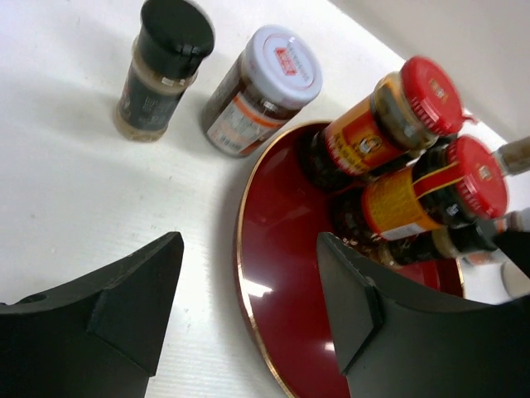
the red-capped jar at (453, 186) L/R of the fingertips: Right
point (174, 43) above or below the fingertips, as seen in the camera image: Above
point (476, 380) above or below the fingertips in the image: Below
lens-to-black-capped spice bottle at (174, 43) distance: 17 centimetres
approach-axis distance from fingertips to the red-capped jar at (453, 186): 7 centimetres
